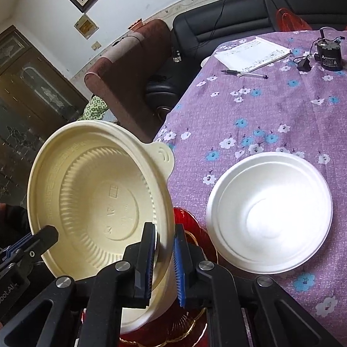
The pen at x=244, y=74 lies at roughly 15.5 in from the camera.
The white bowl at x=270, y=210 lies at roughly 8.1 in from the camera.
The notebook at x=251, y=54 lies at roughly 17.4 in from the camera.
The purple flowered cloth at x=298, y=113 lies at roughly 10.2 in from the camera.
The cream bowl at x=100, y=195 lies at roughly 6.7 in from the camera.
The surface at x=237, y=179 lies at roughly 8.5 in from the camera.
